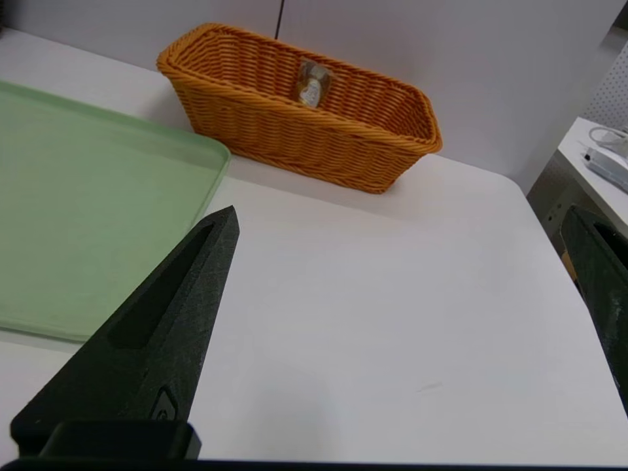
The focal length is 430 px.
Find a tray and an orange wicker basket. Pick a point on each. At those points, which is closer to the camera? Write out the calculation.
Tray: at (78, 185), depth ≈ 35.4 cm
Orange wicker basket: at (350, 141), depth ≈ 43.3 cm
Comparison: 35.4 < 43.3
Answer: tray
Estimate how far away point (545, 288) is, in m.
0.458
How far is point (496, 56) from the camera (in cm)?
56.4
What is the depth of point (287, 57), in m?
0.545
